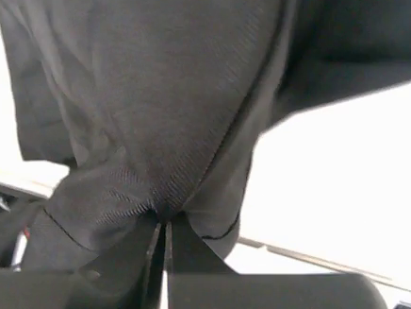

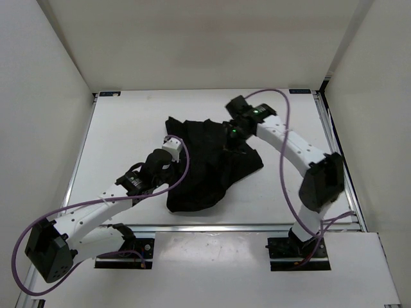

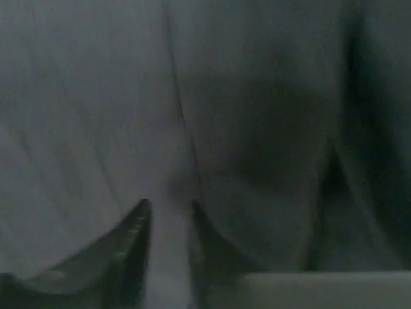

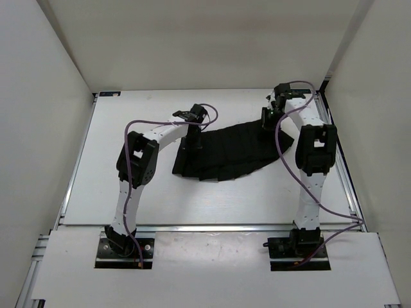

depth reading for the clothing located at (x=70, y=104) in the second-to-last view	7 in
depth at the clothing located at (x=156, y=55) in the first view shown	6 in
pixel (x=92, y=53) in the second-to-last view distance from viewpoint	6 in
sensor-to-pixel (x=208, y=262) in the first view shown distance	3 in
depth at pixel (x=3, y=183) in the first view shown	19 in
